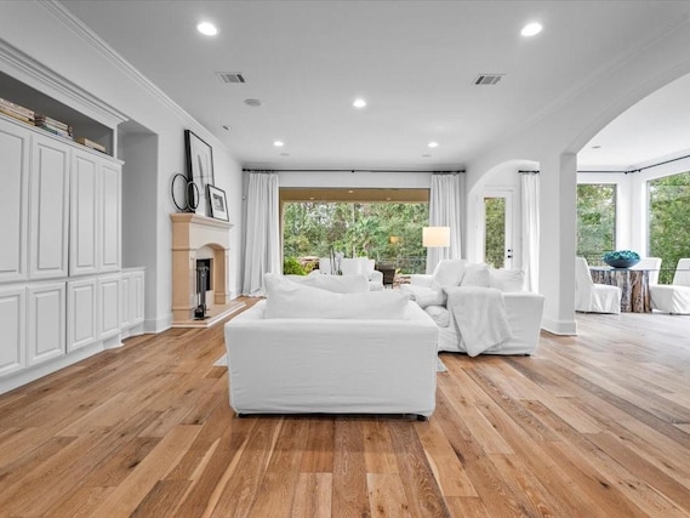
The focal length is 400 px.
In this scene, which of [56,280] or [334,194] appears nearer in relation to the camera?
[56,280]

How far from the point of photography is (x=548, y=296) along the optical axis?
5008mm

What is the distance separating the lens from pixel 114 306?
3.84m

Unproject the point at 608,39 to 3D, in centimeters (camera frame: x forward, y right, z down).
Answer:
(335, 216, -180)

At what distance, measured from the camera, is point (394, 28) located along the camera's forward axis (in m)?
3.17

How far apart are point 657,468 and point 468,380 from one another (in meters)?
1.36

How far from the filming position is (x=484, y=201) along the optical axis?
27.6ft

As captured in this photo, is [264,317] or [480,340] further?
[480,340]

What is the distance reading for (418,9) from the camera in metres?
2.92

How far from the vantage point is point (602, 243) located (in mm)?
8481

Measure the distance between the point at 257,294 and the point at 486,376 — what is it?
5.82 metres

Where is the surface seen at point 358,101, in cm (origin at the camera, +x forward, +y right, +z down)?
(472, 15, -184)

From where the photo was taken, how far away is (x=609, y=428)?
2.24 metres

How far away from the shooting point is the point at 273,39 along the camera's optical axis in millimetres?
3334

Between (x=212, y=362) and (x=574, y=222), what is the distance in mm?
4214

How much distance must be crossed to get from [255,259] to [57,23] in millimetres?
5665

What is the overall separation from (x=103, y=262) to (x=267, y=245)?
15.7 feet

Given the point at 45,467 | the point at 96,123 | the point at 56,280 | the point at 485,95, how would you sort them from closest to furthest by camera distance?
the point at 45,467
the point at 56,280
the point at 96,123
the point at 485,95

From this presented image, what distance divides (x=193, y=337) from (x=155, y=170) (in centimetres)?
196

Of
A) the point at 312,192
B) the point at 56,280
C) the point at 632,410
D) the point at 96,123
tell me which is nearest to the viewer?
the point at 632,410

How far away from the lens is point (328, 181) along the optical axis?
8.54 m

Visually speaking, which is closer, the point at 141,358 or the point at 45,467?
the point at 45,467

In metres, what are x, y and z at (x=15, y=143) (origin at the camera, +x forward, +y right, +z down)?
(2.63, -2.18, -0.76)
